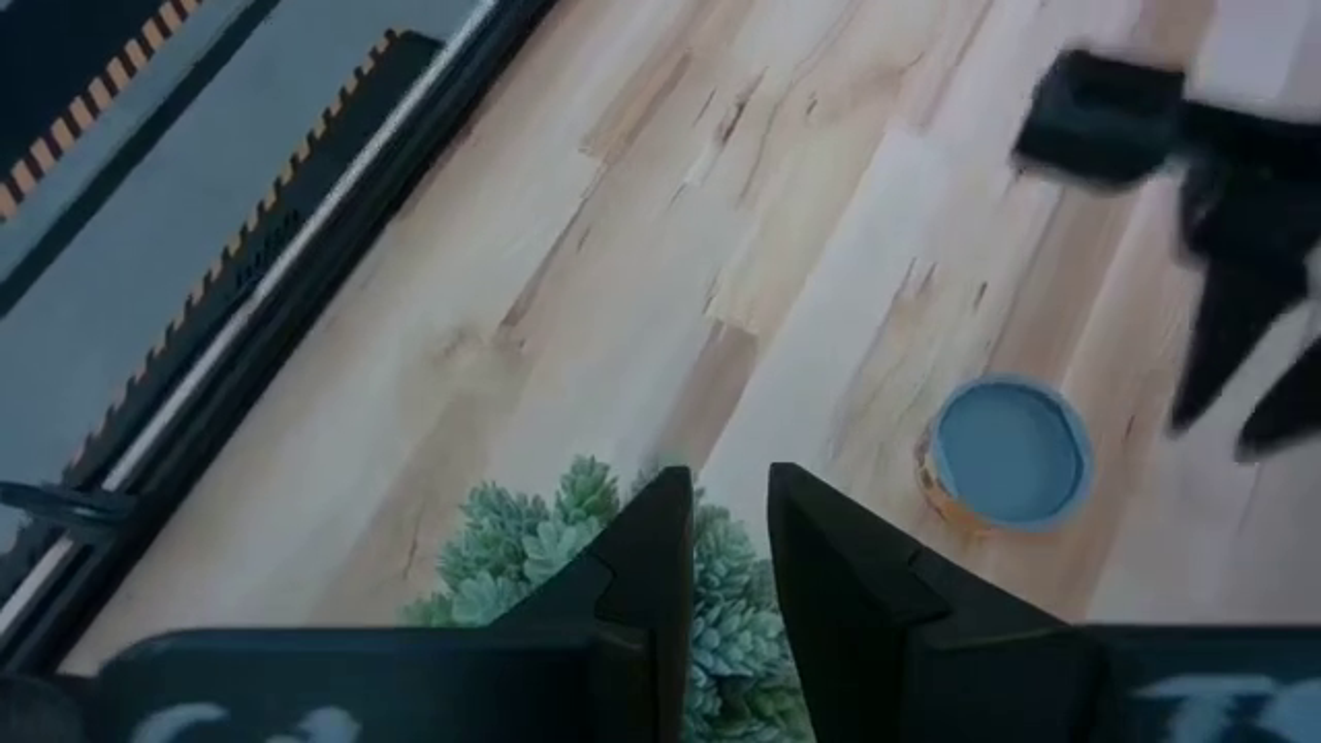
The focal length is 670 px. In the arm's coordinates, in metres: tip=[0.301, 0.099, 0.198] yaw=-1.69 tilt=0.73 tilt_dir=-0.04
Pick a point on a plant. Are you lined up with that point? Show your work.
Plant: pixel (735, 667)
Going straight down, the gripper lands at: (727, 563)
Error right in the picture ~ 0.001 m
Error up in the picture ~ -0.028 m
Picture right, in the arm's axes = (cos(yaw), sin(yaw)) = (cos(-1.69), sin(-1.69)) = (-0.119, -0.993)
Picture up, in the arm's axes = (-sin(yaw), cos(yaw)) = (0.993, -0.119)
Move = error right * picture right + error up * picture up = 0.001 * (-0.119, -0.993) + (-0.028) * (0.993, -0.119) = (-0.028, 0.002) m
Goal = tip + move = (0.301, 0.099) + (-0.028, 0.002) = (0.273, 0.101) m
Length of the move = sqrt((-0.028)**2 + 0.002**2) = 0.028 m
Lined up (within 0.02 m)? 0.028 >= 0.02, so no
